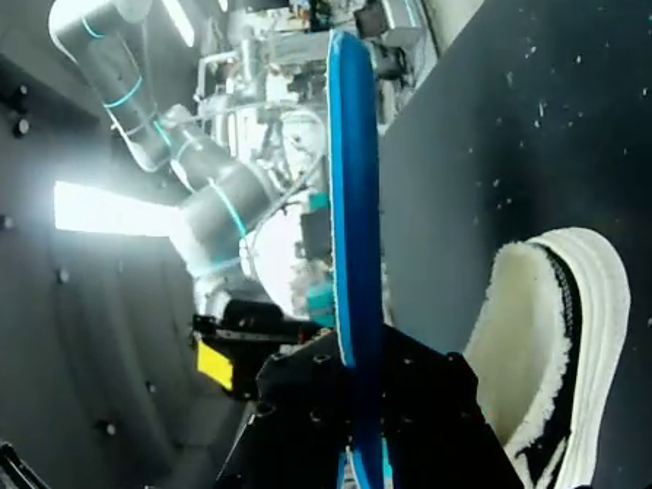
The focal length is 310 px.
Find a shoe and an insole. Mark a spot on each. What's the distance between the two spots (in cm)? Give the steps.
Shoe: at (553, 342), depth ≈ 11.1 cm
Insole: at (349, 225), depth ≈ 7.2 cm
Difference in the image plane ≈ 10.3 cm
Depth difference = 11.1 - 7.2 = 3.9 cm
Total distance = √(difference in the image plane² + depth difference²) = √(10.3² + 3.9²) = 11.0 cm
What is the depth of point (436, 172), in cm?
34.2
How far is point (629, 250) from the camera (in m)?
0.111
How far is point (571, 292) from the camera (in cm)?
11.3
